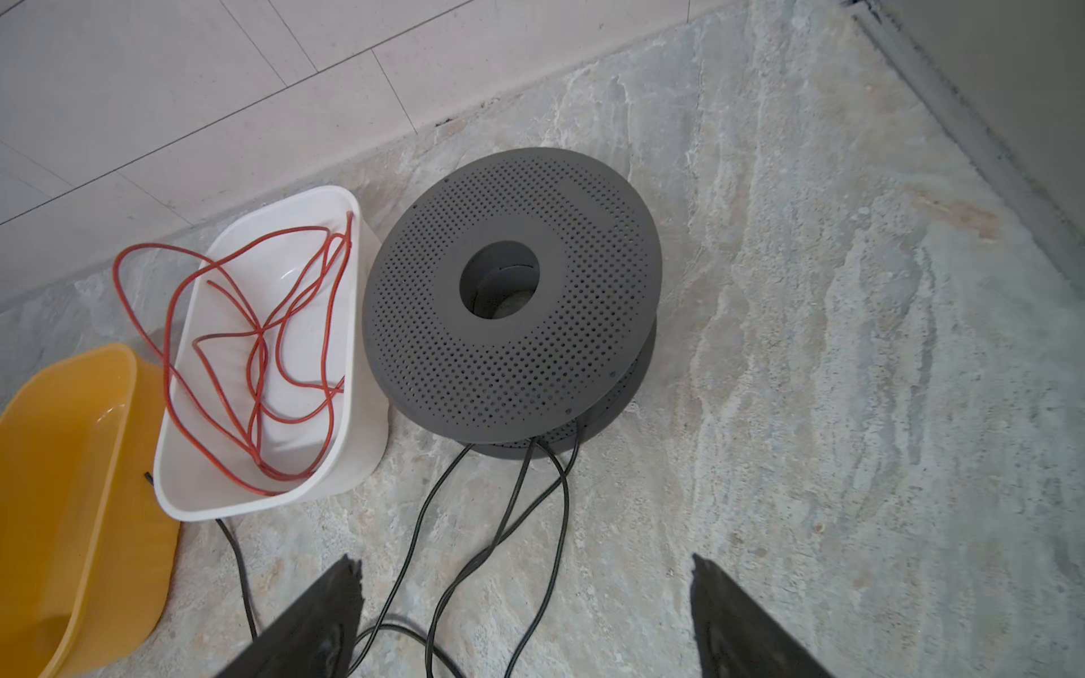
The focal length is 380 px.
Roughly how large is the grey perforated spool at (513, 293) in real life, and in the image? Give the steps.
True size ≈ 19.8 cm
Opposite edges: (482, 445), (544, 147)
Apparent size = √((544 − 482)² + (445 − 147)²) = 304 px
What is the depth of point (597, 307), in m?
0.22
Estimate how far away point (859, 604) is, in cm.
19.9
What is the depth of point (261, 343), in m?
0.36
